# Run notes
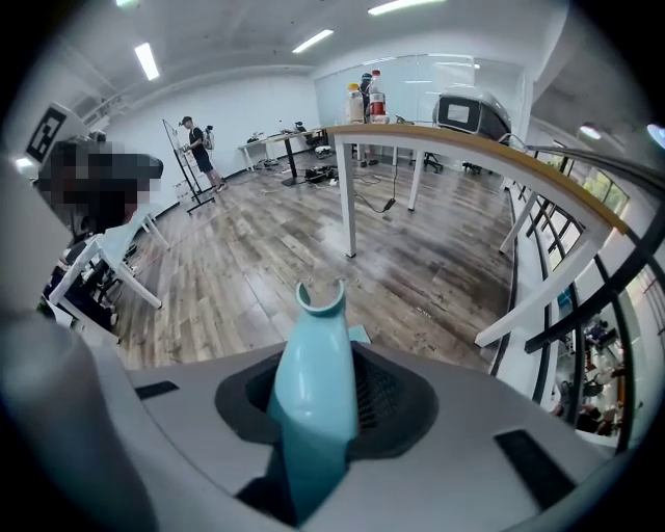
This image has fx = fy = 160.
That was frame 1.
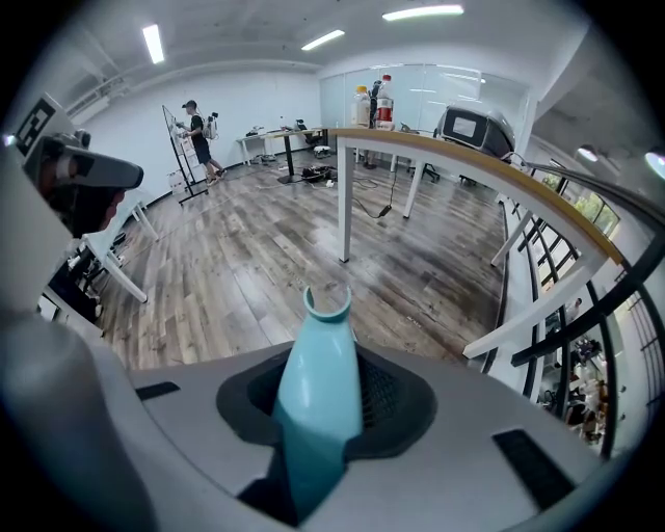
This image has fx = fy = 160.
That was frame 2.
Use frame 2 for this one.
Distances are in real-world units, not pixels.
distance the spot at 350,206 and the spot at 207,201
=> 262 cm.
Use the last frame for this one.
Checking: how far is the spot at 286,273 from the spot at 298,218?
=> 70 cm.
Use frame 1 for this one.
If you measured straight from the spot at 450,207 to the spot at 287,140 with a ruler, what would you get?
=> 233 cm.
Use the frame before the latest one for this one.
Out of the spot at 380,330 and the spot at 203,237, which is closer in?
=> The spot at 380,330.
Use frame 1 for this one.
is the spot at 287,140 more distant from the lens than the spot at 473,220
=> Yes.
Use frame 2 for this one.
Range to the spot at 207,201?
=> 210 cm.
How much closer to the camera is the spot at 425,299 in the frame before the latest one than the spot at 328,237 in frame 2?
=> 47 cm.
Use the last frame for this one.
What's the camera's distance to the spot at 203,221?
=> 161 cm.
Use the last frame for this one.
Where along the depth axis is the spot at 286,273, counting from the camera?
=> 102 cm.
